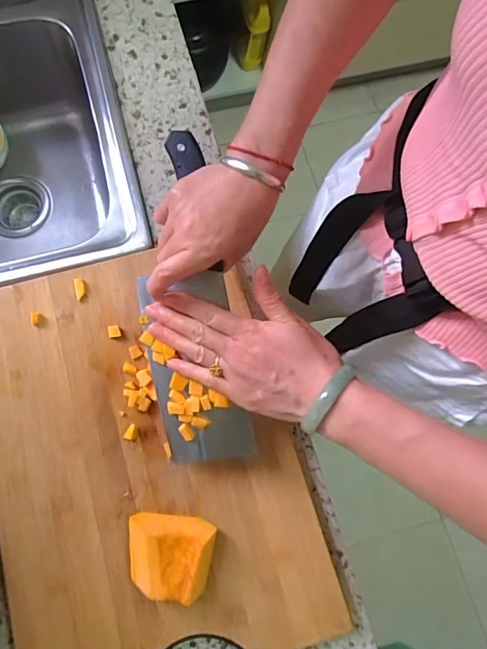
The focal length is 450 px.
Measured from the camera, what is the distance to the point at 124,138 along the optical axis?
1.711 feet

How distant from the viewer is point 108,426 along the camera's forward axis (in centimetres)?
45.0

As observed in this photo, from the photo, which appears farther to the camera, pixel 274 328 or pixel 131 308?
pixel 131 308

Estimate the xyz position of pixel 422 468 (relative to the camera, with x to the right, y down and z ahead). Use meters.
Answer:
(0.119, 0.094, 0.345)

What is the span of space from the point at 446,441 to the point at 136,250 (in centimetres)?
34.4

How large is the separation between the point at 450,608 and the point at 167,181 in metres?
1.270

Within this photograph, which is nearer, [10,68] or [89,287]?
[89,287]

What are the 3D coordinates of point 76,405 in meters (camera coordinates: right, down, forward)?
(-0.172, 0.078, 0.450)

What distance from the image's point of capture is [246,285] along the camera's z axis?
0.520 meters

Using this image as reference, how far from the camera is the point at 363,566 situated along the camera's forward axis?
4.112ft

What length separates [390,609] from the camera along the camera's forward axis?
1248mm

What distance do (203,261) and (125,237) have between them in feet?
0.655

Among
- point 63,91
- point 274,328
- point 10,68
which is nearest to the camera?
point 274,328

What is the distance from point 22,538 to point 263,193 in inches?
14.99

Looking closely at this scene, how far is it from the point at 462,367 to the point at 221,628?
31.3 centimetres

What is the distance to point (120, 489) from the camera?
0.444 m

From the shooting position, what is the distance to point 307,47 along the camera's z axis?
0.322 metres

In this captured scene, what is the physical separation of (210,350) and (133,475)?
0.503 ft

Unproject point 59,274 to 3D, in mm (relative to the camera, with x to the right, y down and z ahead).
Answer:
(-204, -57, 468)

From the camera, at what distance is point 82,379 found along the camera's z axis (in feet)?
1.494

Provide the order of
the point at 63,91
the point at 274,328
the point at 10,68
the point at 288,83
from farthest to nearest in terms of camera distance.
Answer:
the point at 63,91 > the point at 10,68 > the point at 274,328 > the point at 288,83

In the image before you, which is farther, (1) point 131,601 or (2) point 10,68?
(2) point 10,68

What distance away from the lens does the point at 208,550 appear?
42.6cm
